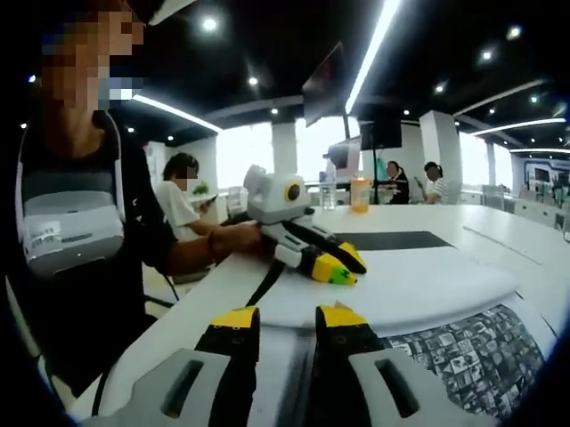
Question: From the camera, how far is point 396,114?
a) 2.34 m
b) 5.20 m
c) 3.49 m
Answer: c

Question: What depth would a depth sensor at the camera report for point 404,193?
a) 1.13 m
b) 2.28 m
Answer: b

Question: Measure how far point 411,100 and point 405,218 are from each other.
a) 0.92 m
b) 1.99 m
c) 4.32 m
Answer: c

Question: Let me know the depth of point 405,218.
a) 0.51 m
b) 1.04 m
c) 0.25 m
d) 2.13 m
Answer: a

